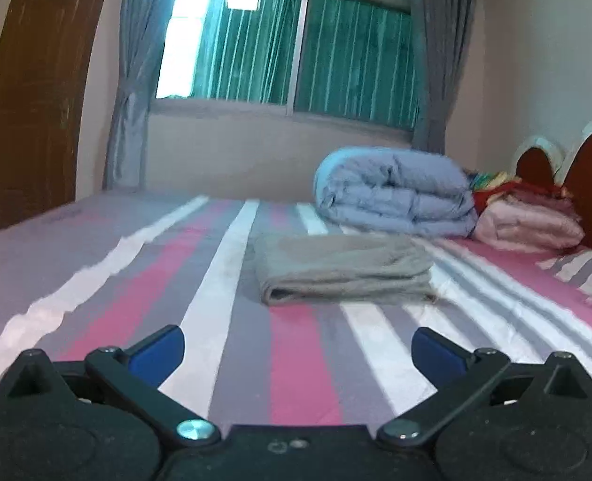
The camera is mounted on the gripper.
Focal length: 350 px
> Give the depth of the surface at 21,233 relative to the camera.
~57.8 centimetres
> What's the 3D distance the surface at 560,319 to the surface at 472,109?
~189.7 centimetres
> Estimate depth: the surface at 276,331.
~38.6 centimetres
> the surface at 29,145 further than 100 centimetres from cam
yes
